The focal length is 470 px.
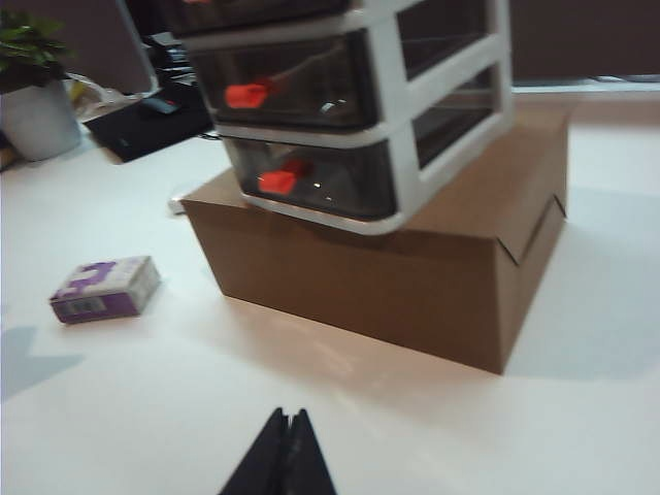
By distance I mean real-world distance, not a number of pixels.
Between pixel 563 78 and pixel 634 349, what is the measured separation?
18.03 inches

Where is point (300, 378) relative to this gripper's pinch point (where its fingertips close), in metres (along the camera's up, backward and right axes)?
(-0.048, -0.204, -0.014)

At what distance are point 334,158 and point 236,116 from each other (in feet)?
0.233

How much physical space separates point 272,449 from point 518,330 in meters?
0.242

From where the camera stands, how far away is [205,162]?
0.698 m

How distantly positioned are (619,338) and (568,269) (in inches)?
2.79

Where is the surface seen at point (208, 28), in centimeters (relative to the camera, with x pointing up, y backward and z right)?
(11.3, -24.5, -6.6)

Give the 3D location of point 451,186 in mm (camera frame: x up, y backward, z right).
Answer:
(36, -283, 70)

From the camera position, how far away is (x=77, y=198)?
68.4 centimetres

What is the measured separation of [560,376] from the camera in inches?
10.28

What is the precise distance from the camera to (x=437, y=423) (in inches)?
9.96

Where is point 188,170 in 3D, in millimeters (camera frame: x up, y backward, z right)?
(110, -685, -215)

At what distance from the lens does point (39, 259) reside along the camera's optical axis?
533 mm

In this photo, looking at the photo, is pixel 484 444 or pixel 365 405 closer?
pixel 484 444

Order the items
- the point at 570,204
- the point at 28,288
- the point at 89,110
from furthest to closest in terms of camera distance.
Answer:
the point at 89,110, the point at 28,288, the point at 570,204

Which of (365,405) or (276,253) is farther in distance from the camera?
(276,253)

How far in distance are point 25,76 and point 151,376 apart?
0.746 meters

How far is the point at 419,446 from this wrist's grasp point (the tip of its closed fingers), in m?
0.171

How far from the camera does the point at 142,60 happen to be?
3.792 ft

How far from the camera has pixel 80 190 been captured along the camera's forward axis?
0.714m

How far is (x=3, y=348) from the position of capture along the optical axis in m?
0.397

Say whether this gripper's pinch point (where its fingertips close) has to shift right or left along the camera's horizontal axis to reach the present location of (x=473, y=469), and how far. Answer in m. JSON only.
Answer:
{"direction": "right", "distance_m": 0.075}

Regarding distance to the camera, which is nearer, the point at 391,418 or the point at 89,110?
the point at 391,418

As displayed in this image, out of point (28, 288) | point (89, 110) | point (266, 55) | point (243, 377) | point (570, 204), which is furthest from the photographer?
point (89, 110)

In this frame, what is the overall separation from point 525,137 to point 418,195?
10.8 cm

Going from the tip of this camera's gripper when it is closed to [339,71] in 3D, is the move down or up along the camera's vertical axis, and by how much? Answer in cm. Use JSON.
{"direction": "up", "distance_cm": 11.8}

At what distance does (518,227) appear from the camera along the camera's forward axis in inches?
10.23
